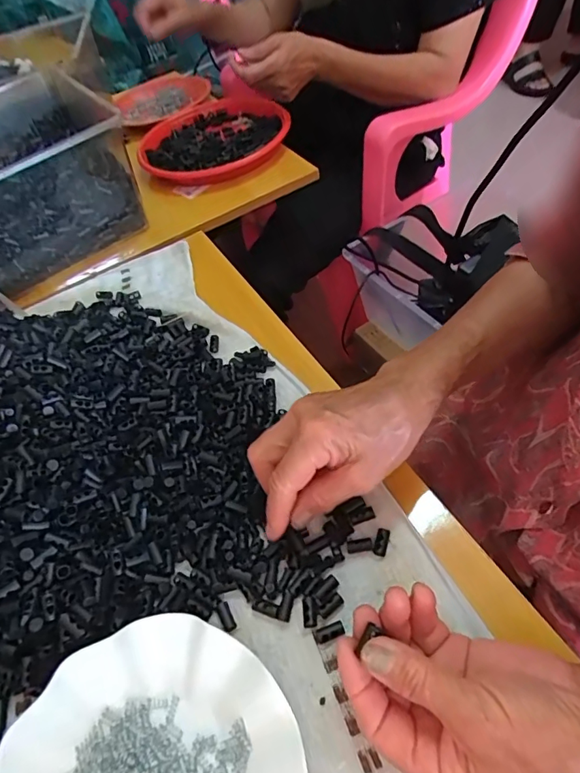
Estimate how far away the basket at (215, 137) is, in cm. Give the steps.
Edge pixels: (144, 170), (288, 112)
Physical span ≈ 25.6 cm
Span in the image = √((288 - 144)² + (170 - 112)²) = 155 px
Focal length ≈ 480 px
Depth = focal length · physical span / span in the image = 480 · 25.6 / 155 = 79.3 cm
